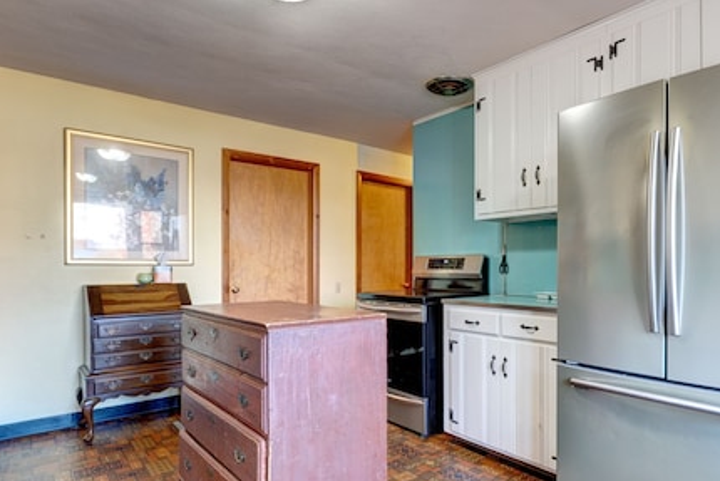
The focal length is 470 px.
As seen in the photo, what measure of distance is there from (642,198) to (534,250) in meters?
1.63

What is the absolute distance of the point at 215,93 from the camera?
12.4 ft

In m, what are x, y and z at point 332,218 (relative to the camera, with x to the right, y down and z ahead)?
(-0.24, -0.20, 4.81)

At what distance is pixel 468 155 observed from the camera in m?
3.81

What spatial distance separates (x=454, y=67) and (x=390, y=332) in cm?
186

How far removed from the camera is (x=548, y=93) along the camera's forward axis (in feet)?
8.96

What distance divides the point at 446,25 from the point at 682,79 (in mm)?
1337

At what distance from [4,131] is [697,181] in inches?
159

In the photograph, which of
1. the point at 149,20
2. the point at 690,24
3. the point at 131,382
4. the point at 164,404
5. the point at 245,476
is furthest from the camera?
the point at 164,404

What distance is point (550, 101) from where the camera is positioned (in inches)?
107

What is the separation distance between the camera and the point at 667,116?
5.29ft

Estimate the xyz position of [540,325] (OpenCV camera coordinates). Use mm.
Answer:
(956, 453, 2366)

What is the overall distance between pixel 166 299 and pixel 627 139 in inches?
126

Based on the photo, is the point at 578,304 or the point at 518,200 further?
the point at 518,200

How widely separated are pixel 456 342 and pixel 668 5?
2.10 meters

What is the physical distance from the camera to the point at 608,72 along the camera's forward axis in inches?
94.3

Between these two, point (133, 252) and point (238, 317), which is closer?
point (238, 317)

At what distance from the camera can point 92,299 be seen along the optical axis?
3.47m

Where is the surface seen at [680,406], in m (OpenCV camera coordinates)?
(1.13, 0.58, 1.48)

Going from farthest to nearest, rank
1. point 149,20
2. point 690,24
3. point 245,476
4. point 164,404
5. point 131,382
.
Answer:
point 164,404
point 131,382
point 149,20
point 690,24
point 245,476

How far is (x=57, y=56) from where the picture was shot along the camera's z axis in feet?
10.8

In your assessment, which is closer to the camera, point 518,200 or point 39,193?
point 518,200

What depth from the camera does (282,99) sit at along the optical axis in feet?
12.7
